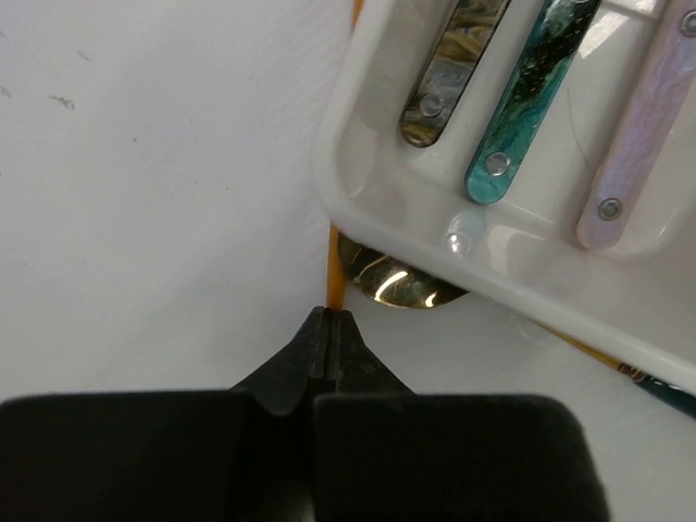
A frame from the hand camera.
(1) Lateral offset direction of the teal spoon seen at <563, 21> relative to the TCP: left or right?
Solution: Right
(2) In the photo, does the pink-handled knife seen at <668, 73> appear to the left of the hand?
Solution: No
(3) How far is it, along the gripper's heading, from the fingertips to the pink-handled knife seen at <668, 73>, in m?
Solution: 0.021 meters
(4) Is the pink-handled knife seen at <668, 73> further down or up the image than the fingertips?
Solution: Up
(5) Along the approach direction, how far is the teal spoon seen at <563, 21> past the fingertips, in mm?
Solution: 32 millimeters
